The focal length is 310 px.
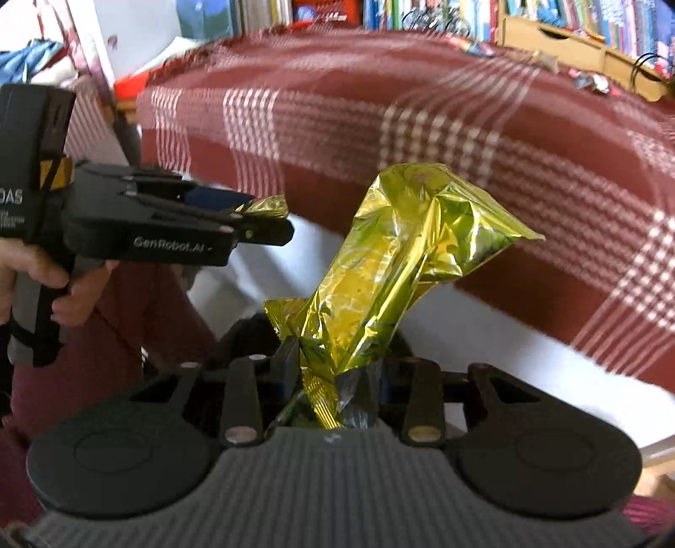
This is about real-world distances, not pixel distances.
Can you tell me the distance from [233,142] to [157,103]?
199 mm

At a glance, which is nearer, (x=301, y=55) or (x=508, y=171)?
(x=508, y=171)

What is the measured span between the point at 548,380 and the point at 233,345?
0.426 metres

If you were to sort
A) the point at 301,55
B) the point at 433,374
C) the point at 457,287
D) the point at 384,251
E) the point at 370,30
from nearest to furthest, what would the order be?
the point at 433,374, the point at 384,251, the point at 457,287, the point at 301,55, the point at 370,30

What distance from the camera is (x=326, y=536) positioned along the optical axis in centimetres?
3.3

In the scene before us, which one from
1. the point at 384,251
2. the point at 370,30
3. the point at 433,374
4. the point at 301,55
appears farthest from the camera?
the point at 370,30

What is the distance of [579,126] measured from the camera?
0.592 feet

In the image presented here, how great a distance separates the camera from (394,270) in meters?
0.104

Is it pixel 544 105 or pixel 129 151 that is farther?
pixel 129 151

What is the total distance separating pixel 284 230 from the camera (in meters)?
0.211

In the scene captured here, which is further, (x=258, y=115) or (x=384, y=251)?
(x=258, y=115)

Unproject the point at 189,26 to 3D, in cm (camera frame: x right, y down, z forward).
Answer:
(-38.1, -64.1, 57.6)

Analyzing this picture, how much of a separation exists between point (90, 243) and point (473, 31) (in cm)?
83.3

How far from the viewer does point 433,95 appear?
220 millimetres

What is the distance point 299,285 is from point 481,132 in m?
0.488

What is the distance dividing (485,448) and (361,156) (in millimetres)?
235

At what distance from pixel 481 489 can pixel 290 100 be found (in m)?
0.300

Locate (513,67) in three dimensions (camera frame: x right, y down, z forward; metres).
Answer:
(0.242, -0.275, 0.310)

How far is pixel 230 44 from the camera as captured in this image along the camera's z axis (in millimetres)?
500

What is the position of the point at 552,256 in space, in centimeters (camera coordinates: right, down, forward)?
(15.2, -0.9, 18.1)

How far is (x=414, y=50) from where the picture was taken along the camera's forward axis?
36.9 centimetres

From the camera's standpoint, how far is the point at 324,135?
0.256 meters

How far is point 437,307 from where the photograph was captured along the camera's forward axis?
38.8cm
